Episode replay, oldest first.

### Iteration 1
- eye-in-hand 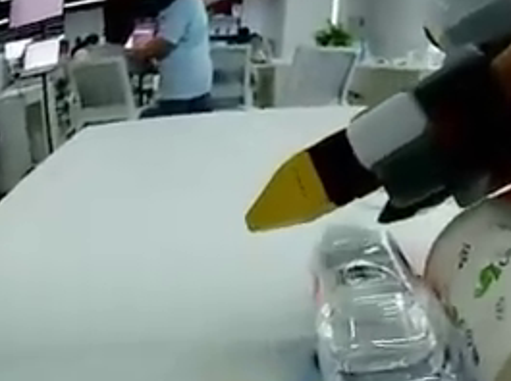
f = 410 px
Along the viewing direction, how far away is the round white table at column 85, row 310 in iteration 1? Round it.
0.25m

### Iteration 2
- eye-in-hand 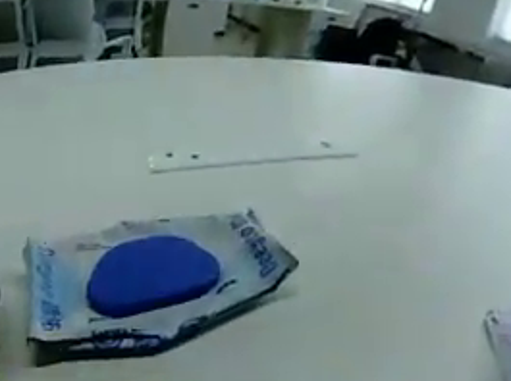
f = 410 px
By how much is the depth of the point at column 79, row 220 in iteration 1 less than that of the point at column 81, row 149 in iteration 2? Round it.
0.13m
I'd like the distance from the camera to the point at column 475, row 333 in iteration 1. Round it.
0.12m

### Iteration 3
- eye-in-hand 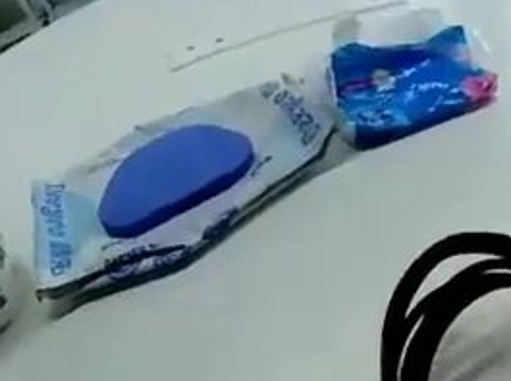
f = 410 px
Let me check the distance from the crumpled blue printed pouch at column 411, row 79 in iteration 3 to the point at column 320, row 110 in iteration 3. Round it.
0.08m
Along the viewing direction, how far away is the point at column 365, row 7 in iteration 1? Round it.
5.60m
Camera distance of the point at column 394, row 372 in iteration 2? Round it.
0.26m
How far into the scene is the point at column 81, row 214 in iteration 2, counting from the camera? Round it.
0.40m
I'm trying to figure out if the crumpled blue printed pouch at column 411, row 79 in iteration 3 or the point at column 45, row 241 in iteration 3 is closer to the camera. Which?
The point at column 45, row 241 in iteration 3
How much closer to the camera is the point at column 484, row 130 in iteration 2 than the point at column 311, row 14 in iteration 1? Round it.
4.57m
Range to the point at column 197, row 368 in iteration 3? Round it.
0.18m
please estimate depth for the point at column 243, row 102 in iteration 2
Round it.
0.73m
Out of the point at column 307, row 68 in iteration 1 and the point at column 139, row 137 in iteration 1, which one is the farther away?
The point at column 307, row 68 in iteration 1
